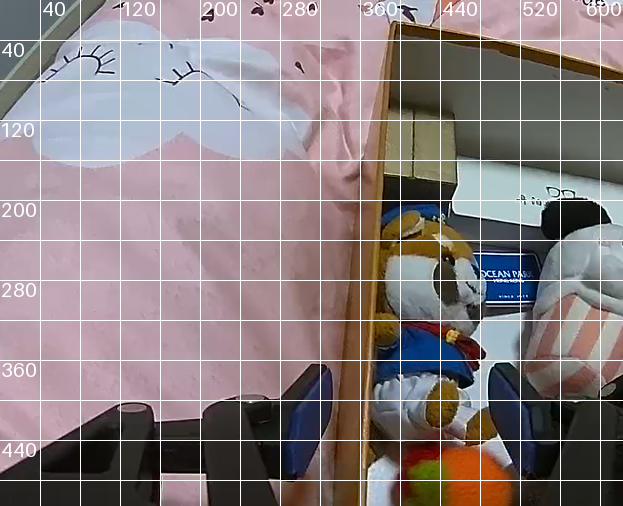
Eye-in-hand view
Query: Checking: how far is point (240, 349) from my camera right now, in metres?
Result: 0.209 metres
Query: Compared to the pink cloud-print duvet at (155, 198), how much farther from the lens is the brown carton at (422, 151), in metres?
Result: 0.061 metres
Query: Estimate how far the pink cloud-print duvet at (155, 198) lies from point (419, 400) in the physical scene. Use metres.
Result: 0.145 metres
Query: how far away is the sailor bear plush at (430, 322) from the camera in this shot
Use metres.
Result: 0.251 metres
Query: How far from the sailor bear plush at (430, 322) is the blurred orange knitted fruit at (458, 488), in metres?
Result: 0.080 metres
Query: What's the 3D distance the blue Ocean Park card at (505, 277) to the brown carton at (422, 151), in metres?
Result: 0.093 metres
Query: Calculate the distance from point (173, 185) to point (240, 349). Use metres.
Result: 0.083 metres
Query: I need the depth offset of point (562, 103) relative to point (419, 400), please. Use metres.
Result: 0.068 metres
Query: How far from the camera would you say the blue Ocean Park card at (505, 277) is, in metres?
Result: 0.310 metres
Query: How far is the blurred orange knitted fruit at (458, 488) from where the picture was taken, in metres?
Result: 0.215 metres
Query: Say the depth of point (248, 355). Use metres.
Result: 0.210 metres
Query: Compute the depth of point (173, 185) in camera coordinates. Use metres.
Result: 0.240 metres
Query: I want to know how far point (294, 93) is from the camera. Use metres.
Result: 0.350 metres
